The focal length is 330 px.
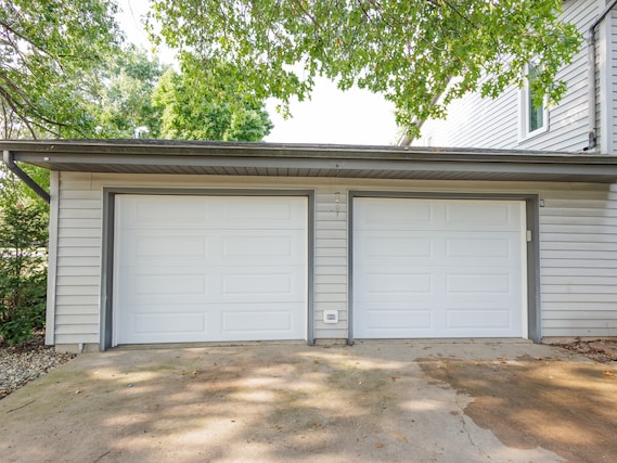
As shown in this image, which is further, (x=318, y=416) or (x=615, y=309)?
(x=615, y=309)

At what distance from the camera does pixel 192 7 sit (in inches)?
201

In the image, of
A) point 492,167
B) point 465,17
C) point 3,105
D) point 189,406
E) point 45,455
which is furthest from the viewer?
point 3,105

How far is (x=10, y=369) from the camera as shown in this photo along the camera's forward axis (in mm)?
3721

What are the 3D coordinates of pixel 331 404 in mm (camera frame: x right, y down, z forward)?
(202, 1534, 2901)

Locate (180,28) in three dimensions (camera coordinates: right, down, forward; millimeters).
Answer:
(-2127, -3372, 5450)

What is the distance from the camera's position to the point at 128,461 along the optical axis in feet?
7.08

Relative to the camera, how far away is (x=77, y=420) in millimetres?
2671

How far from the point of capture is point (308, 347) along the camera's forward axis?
4.42m

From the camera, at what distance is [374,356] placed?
4099 millimetres

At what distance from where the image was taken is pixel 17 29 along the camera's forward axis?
5.53 metres

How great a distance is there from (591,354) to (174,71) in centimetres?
1790

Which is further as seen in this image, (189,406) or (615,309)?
(615,309)

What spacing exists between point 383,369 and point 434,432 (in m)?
1.19

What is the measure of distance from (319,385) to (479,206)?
345 centimetres

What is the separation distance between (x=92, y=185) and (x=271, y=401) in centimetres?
358

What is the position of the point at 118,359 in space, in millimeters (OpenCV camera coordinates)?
(-2323, 1567, 4012)

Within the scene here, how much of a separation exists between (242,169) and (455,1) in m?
4.23

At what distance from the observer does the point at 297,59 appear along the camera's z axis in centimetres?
551

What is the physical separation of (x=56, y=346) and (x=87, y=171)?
2303 millimetres

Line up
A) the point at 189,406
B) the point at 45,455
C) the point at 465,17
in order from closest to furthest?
the point at 45,455
the point at 189,406
the point at 465,17

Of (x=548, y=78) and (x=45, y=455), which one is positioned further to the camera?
(x=548, y=78)

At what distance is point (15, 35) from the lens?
18.2ft
